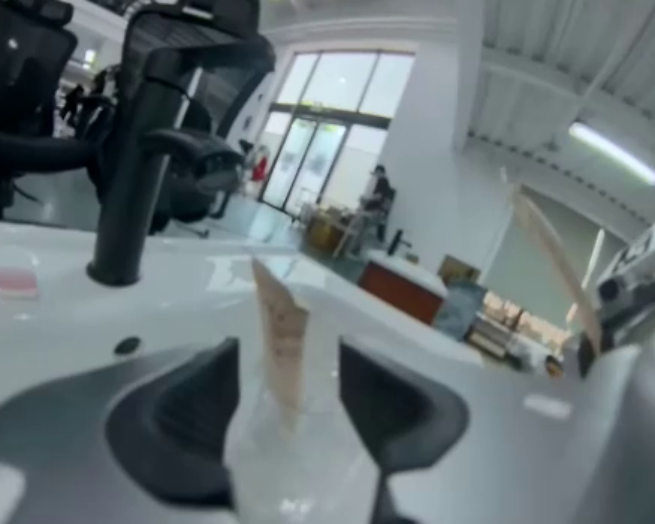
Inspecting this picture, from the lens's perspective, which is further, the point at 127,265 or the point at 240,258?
the point at 240,258

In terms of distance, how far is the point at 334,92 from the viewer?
12.976 ft

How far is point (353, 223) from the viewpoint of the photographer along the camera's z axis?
3.24 m

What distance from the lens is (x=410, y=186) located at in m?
3.56

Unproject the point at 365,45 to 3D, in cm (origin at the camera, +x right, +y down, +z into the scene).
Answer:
(100.7, -451.2, 352.2)

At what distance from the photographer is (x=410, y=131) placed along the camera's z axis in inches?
134.09

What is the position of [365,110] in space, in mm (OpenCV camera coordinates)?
(827, -2890, 3770)

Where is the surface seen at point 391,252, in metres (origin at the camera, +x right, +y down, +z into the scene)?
(0.371, -0.052, 1.316)

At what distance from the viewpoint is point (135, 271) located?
0.471ft

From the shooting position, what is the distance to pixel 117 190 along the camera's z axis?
0.361 feet

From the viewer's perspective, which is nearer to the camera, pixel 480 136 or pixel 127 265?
pixel 127 265

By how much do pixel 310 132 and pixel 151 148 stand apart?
490.7 centimetres

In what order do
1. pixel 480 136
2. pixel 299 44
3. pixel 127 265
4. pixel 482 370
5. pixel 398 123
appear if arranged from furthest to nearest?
pixel 299 44
pixel 398 123
pixel 480 136
pixel 482 370
pixel 127 265

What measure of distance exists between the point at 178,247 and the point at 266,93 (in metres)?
5.91

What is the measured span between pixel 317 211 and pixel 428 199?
5.953 ft

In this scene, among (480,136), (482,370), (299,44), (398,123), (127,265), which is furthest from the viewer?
(299,44)

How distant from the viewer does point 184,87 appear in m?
0.11

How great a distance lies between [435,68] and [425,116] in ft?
3.27

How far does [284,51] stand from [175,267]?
259.89 inches

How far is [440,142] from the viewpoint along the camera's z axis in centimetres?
326.5

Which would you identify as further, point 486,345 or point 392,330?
point 486,345

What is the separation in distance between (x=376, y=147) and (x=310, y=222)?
1876 millimetres

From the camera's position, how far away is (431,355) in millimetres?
279
